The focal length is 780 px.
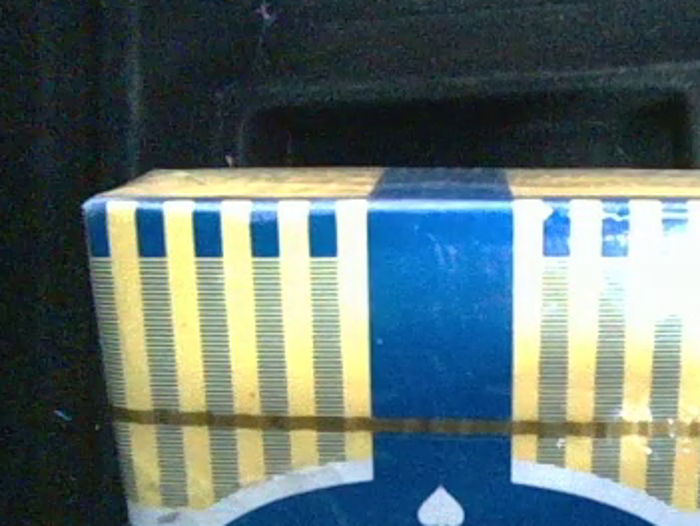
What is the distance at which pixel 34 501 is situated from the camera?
11.3 cm

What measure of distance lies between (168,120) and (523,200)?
0.068 m

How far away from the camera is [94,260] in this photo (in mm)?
72

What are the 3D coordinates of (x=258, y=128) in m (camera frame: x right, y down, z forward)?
(-0.015, -0.022, 0.130)

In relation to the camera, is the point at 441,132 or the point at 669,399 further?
the point at 441,132

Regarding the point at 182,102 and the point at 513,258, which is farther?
the point at 182,102

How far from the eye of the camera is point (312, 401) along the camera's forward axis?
0.235 feet

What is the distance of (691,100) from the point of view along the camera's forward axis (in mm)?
105

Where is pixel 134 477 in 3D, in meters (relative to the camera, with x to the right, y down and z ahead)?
(-0.020, 0.020, 0.077)

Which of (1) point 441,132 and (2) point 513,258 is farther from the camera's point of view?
(1) point 441,132

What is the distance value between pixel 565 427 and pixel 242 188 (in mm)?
37

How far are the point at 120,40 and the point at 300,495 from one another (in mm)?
72

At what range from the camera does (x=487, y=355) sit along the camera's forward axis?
0.068 metres

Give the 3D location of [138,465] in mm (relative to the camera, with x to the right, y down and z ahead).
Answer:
(-20, 19, 76)

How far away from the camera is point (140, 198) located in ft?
0.231

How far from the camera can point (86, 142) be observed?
115 mm

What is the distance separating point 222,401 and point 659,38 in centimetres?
8.8

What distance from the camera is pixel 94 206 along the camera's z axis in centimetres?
7.1

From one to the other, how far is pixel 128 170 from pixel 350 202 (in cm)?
5.6

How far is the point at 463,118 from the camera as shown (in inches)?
4.87

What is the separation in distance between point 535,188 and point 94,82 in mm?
73
